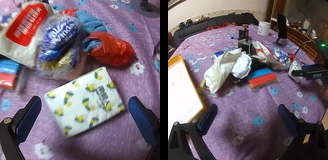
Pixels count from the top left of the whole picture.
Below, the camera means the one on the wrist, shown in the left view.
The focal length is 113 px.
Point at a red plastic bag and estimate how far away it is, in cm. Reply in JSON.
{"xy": [112, 50], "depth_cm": 12.4}
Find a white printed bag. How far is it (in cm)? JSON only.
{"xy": [20, 33], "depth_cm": 13.6}
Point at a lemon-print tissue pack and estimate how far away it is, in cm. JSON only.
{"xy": [84, 101], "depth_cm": 11.1}
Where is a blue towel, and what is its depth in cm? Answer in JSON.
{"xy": [91, 22], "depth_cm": 15.2}
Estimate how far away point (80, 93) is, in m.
0.113
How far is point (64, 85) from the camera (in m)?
0.117
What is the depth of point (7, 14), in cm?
28.0
